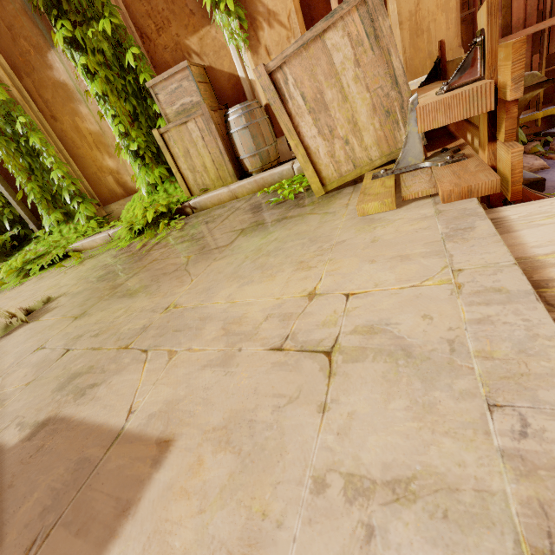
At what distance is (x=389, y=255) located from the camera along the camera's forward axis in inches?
45.7

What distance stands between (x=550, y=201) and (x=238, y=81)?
4052 millimetres

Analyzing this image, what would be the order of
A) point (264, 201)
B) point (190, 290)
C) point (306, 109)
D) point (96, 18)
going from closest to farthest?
point (190, 290)
point (306, 109)
point (264, 201)
point (96, 18)

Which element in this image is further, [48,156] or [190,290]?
[48,156]

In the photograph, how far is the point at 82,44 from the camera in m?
3.55

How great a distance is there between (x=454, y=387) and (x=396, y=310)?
295mm

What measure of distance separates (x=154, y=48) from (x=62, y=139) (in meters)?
2.36

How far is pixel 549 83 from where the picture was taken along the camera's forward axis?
94.5 inches

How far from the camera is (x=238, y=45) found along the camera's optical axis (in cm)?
337

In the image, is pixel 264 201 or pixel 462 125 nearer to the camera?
pixel 462 125

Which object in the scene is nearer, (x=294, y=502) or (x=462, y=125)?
(x=294, y=502)

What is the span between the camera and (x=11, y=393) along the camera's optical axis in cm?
132

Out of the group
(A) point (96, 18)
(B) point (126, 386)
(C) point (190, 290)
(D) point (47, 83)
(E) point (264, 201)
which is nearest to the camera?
(B) point (126, 386)

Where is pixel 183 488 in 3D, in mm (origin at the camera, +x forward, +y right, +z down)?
(638, -216, 486)

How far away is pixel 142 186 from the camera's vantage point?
4.35 metres

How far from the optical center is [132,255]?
296 cm

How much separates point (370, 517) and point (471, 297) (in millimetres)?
625

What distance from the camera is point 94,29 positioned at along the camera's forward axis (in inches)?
138

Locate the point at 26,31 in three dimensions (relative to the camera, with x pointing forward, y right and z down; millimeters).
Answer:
(4043, -3658, -3582)

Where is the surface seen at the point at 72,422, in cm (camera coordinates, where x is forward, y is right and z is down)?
(98, -72, 51)

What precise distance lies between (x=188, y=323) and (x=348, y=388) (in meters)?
0.83

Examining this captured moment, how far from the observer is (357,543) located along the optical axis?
458mm

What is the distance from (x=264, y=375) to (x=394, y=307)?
18.3 inches
